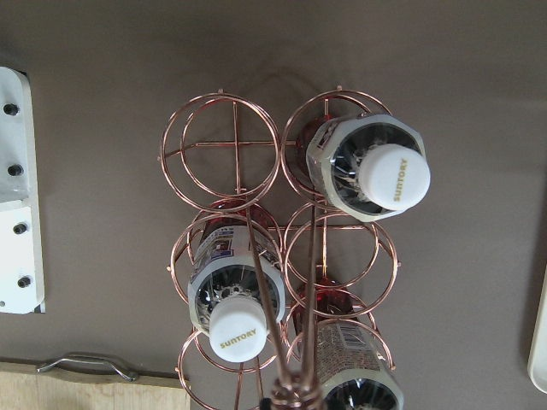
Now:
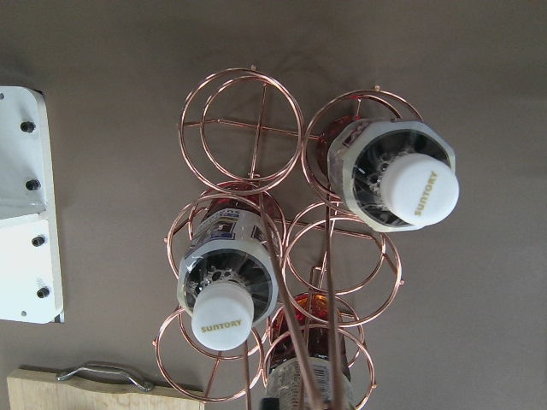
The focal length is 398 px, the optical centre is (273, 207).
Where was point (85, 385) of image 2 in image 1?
[67, 376]
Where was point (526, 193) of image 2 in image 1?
[503, 189]
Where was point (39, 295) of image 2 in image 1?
[20, 284]
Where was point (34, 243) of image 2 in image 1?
[16, 231]
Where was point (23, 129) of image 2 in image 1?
[6, 111]
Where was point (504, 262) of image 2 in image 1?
[481, 254]
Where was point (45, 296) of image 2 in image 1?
[26, 286]
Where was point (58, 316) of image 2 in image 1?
[39, 306]
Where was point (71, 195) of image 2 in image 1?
[55, 182]
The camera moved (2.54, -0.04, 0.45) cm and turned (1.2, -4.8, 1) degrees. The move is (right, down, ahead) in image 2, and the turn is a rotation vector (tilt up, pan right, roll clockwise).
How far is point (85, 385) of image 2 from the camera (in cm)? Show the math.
Same point in image 1: (67, 376)
Lens distortion: small
Without the rotation = (67, 376) rotated by (-1.2, 4.8, -1) degrees = (109, 382)
Parallax in x = 109 - 85 = 24 px
Pixels from centre = 109 - 273 = -164 px
Depth = (focal length × move right - pixels from centre × move ahead) / parallax = (398 × 2.54 - (-164) × 0.45) / 24 = (1010.92 - (-73.8)) / 24 = 1084.72 / 24 = 45.2 cm
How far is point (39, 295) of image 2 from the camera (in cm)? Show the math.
Same point in image 1: (20, 284)
Lens distortion: small
Without the rotation = (20, 284) rotated by (-1.2, 4.8, -1) degrees = (65, 293)
Parallax in x = 65 - 39 = 26 px
Pixels from centre = 65 - 273 = -208 px
Depth = (focal length × move right - pixels from centre × move ahead) / parallax = (398 × 2.54 - (-208) × 0.45) / 26 = (1010.92 - (-93.6)) / 26 = 1104.52 / 26 = 42.5 cm
